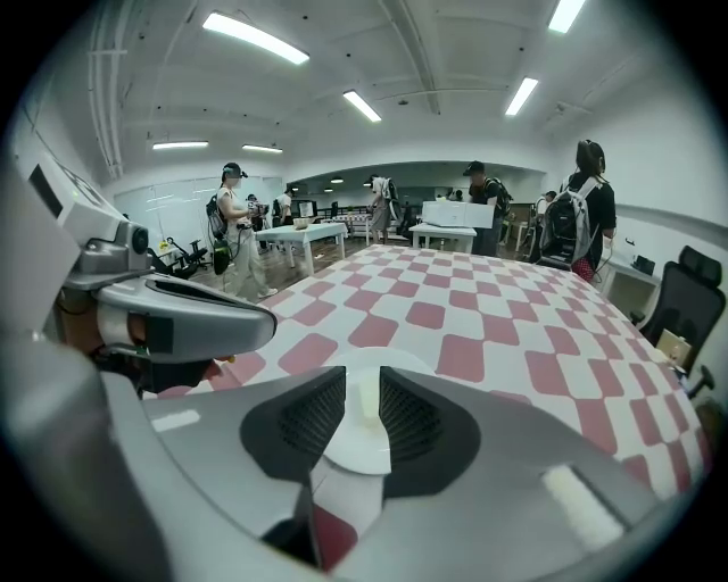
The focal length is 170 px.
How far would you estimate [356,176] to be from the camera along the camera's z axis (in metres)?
4.97

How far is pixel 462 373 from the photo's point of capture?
195mm

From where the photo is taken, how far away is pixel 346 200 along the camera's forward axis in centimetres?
541.2

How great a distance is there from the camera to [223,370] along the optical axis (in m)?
0.20

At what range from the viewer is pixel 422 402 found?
2.68 inches

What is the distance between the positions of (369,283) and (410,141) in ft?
15.83

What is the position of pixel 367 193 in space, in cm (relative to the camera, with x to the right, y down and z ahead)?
(14.7, -295.3, 515.6)

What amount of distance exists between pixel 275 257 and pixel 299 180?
3.12m

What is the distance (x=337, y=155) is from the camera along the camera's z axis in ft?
14.03

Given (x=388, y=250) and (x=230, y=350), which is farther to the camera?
(x=388, y=250)

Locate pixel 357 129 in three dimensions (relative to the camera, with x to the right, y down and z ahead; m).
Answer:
(-0.152, -4.207, 3.683)

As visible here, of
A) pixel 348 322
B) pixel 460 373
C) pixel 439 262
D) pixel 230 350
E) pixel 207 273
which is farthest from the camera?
pixel 207 273

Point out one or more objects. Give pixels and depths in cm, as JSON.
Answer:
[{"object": "pale food stick", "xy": [367, 401], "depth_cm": 17.2}]

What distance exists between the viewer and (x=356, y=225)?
441.9 centimetres

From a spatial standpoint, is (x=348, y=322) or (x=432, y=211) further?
(x=432, y=211)

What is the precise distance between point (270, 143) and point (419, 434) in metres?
6.91

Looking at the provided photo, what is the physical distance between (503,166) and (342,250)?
4455 millimetres

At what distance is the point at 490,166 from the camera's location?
3.23m
